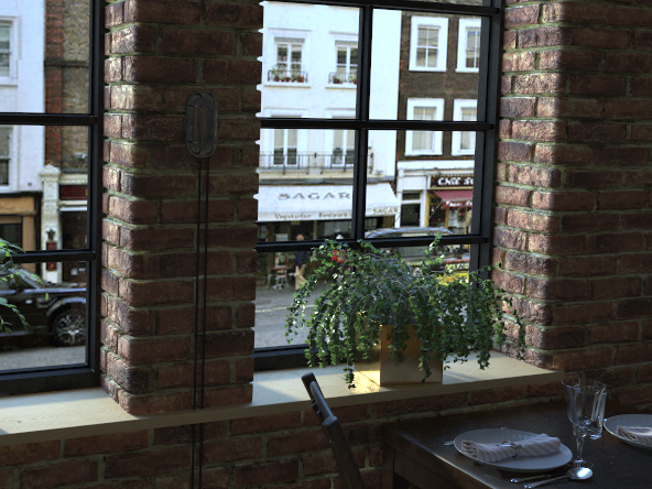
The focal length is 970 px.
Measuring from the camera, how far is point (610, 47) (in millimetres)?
2781

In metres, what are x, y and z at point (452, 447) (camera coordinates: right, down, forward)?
(0.30, 0.49, 2.42)

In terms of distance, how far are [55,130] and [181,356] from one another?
2.10ft

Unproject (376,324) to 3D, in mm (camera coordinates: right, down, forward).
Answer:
(126, 201, 2501)

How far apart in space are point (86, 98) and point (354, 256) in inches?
35.4

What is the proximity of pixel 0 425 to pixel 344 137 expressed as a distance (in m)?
1.22

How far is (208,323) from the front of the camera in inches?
90.5

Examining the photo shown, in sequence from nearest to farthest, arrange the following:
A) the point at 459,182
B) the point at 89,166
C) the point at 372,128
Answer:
the point at 89,166 → the point at 372,128 → the point at 459,182

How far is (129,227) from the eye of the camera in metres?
2.22

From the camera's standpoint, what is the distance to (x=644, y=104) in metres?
2.87

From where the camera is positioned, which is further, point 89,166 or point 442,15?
point 442,15

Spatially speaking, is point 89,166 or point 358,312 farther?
point 358,312

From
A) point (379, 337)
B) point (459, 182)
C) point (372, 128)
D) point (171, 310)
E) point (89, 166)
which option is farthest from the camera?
point (459, 182)

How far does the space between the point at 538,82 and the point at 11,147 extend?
146cm

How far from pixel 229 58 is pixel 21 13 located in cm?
52

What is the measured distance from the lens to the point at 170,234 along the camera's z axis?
2.22m

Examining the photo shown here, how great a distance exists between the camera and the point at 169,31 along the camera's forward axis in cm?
215

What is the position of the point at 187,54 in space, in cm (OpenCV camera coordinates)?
(-32, -44, 219)

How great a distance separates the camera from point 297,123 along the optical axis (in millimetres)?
2627

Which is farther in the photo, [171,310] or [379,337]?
[379,337]

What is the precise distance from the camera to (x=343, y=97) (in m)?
2.72

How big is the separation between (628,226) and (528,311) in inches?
15.1

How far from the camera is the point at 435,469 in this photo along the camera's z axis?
2368mm
